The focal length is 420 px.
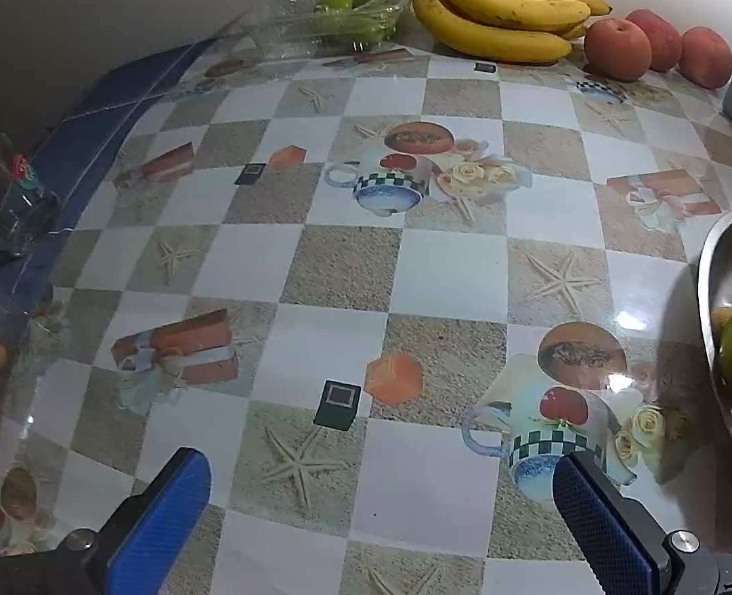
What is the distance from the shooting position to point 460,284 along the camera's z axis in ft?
0.783

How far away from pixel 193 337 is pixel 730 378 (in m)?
0.309

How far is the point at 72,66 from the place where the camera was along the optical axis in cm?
56.0

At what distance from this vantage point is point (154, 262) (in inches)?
11.31

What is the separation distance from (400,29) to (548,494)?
464mm

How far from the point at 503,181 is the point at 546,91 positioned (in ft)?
0.457

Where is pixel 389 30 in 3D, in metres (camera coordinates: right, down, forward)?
(0.023, -0.294, 0.388)

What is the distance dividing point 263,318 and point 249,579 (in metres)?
0.150

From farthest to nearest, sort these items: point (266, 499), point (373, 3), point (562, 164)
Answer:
point (373, 3) → point (562, 164) → point (266, 499)

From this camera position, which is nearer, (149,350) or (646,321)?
(646,321)

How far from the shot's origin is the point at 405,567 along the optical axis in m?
0.164

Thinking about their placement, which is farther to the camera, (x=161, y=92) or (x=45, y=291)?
(x=161, y=92)

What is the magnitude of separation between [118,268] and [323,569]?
268 millimetres

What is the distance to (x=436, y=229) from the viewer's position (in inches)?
10.31

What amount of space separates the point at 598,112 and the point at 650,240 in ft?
0.477

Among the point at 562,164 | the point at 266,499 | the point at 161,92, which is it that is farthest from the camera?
the point at 161,92

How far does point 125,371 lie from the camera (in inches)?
9.51

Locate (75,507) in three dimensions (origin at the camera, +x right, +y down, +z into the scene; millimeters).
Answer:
(-192, 132, 196)

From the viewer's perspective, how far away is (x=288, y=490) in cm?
19.1

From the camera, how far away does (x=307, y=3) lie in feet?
1.466

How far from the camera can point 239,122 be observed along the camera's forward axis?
35.8cm

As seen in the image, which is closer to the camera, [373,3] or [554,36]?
[554,36]

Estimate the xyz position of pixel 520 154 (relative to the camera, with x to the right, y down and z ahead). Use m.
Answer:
(0.116, -0.111, 0.289)
